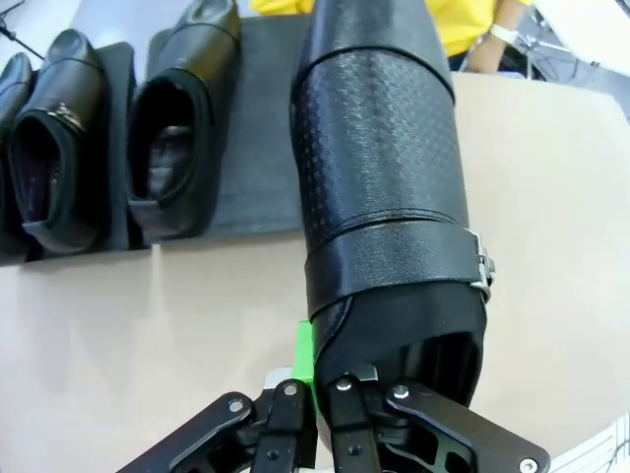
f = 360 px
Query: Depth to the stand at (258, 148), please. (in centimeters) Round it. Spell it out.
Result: thirty-five centimetres
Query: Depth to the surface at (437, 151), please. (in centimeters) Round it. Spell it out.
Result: thirteen centimetres
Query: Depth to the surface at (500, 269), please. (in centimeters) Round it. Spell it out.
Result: forty-one centimetres
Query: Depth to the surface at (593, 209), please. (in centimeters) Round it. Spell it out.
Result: forty-five centimetres
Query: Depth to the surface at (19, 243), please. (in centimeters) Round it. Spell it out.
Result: twenty-eight centimetres
